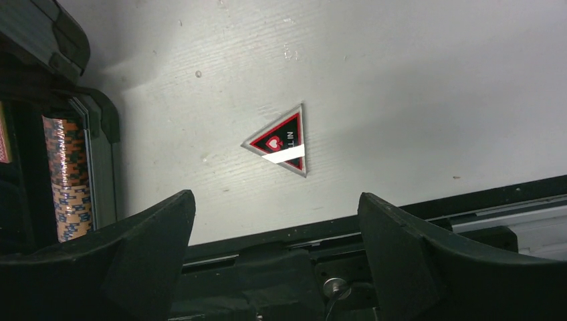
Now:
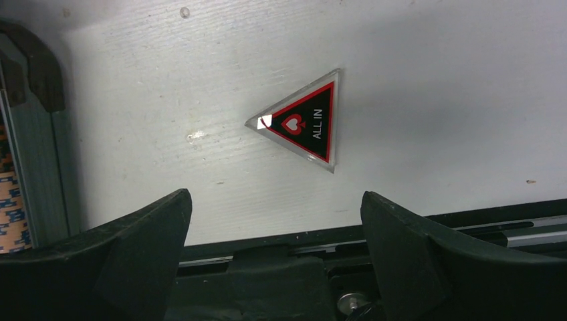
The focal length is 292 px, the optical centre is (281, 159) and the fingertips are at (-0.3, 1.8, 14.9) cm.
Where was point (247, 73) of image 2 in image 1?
[240, 110]
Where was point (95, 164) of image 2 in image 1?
[138, 181]
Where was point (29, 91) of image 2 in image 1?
[101, 130]
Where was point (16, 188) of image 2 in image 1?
[86, 197]
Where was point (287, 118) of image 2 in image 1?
[269, 139]
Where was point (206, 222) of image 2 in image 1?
[216, 222]
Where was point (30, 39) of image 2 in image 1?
[102, 97]
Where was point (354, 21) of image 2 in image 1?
[308, 72]
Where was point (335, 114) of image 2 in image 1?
[302, 134]
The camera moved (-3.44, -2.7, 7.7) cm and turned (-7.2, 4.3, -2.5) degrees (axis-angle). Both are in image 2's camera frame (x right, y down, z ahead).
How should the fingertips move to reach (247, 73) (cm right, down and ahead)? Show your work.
Match in image 1: (240, 110)
Lens distortion: small
Corrected for the turn = (240, 110) rotated by (7.2, -4.3, 2.5) degrees = (219, 68)
Disparity in x = 219 - 247 = -28 px
Pixels from centre = 219 - 281 = -62 px
Depth = (focal length * move right - pixels from centre * move ahead) / disparity = (292 * (-3.44) - (-62) * 7.7) / (-28) = (-1004.48 - (-477.4)) / (-28) = -527.08 / (-28) = 18.8 cm
Right of the camera = (x - centre x) * depth / focal length = (247 - 281) * 18.8 / 292 = -2.2 cm
Down from the camera = (y - centre y) * depth / focal length = (73 - 159) * 18.8 / 292 = -5.5 cm
From the fingertips = (right, down, depth) - fingertips = (-2.2, -5.5, 18.8) - (-0.3, 1.8, 14.9) = (-1.9, -7.3, 3.9) cm
Between the fingers? no
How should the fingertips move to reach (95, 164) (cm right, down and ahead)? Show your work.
Match in image 1: (138, 181)
Lens distortion: small
Corrected for the turn = (138, 181) rotated by (7.2, -4.3, 2.5) degrees = (110, 137)
Disparity in y = 137 - 164 = -27 px
Pixels from centre = 137 - 159 = -22 px
Depth = (focal length * move down - pixels from centre * move ahead) / disparity = (292 * (-2.7) - (-22) * 7.7) / (-27) = (-788.4 - (-169.4)) / (-27) = -619 / (-27) = 22.9 cm
Right of the camera: about -14.8 cm
Down from the camera: about 0.4 cm
From the fingertips = (right, down, depth) - fingertips = (-14.8, 0.4, 22.9) - (-0.3, 1.8, 14.9) = (-14.5, -1.4, 8.0) cm
Between the fingers? no
